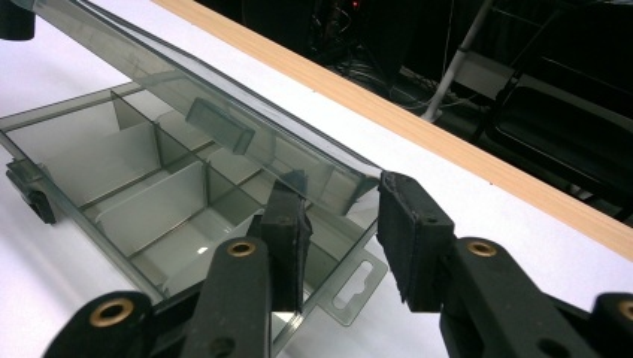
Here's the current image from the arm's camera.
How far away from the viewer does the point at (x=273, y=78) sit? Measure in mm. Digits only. 362
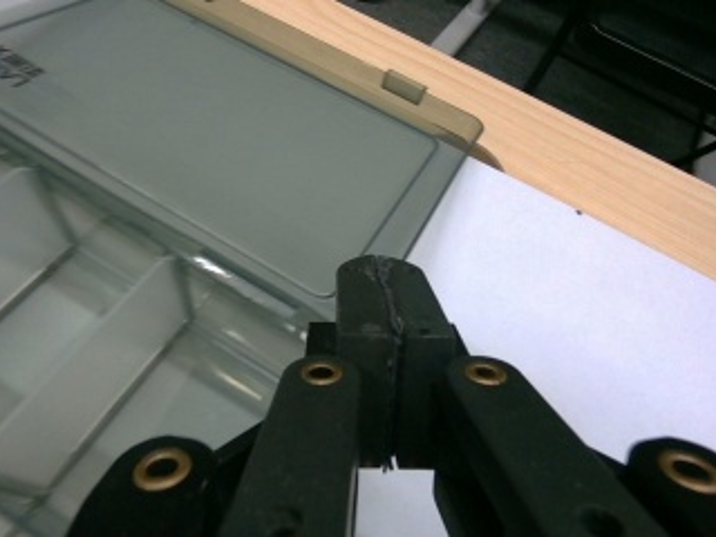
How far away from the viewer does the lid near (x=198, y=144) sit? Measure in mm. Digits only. 197
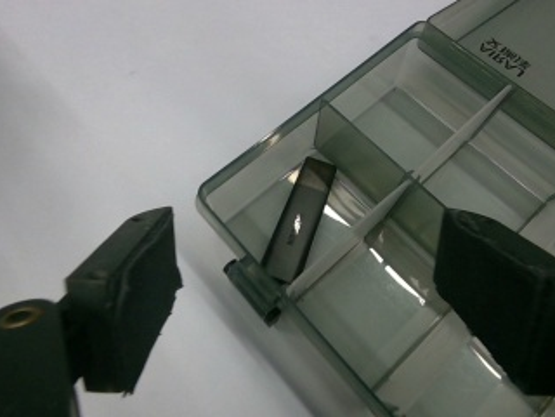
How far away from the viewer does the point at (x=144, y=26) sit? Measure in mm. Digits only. 222
